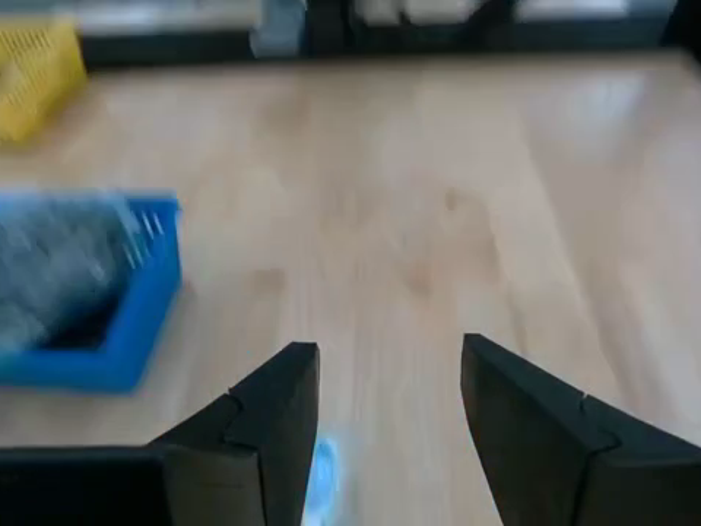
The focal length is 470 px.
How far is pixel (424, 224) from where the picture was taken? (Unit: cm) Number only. 34.4
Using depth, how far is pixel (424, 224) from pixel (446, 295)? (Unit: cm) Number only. 6.6
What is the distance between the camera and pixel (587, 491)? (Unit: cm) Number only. 5.9
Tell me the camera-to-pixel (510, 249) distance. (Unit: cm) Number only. 32.4
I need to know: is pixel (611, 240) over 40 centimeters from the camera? no
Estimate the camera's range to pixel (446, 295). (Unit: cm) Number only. 30.0
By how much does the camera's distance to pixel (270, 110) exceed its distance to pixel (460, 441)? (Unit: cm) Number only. 22.4
